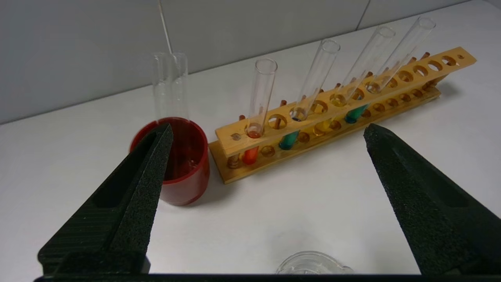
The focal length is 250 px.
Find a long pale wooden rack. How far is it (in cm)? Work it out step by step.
Pixel: (420, 83)
Opposite edges: (214, 159), (473, 57)
Apparent size = √((473 - 214)² + (159 - 57)²) = 278 px
Physical size ≈ 43.0 cm
Depth = focal length · physical size / apparent size = 250 · 43.0 / 278 = 38.7 cm
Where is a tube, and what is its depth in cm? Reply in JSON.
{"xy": [329, 47], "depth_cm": 22.3}
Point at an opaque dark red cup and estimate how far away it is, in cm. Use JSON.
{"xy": [190, 187], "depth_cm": 27.8}
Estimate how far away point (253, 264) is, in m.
0.294
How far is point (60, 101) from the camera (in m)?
0.388
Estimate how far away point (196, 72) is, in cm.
45.4
